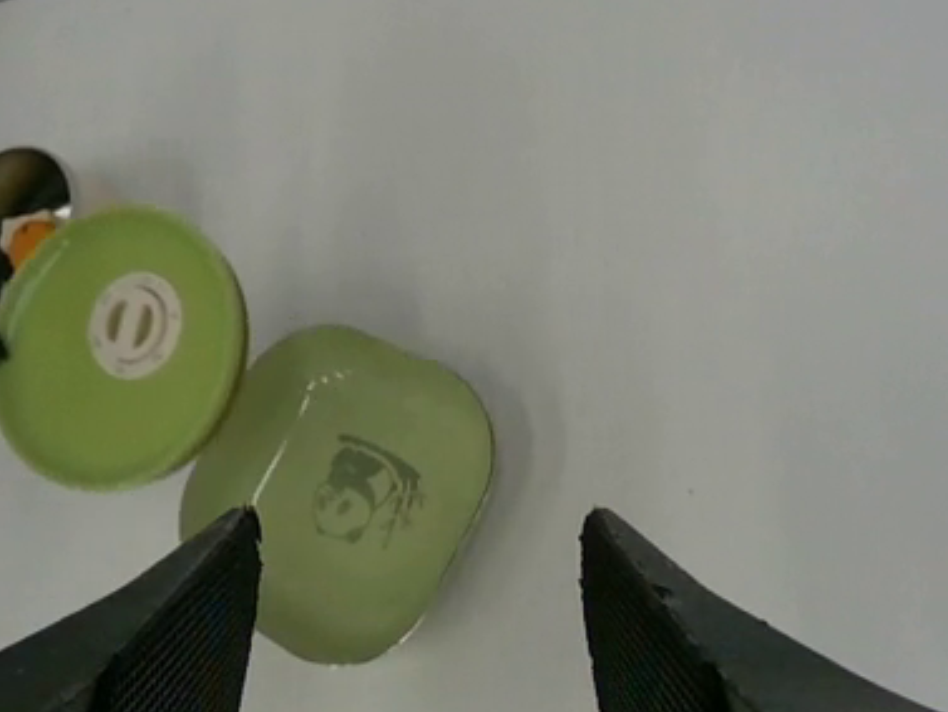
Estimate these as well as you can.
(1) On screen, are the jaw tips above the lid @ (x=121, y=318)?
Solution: no
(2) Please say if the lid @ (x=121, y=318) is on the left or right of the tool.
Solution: left
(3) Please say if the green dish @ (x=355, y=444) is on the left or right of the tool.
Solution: left
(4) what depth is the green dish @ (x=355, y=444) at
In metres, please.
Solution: 0.488 m
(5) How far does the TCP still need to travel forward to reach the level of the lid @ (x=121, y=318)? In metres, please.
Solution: 0.192 m
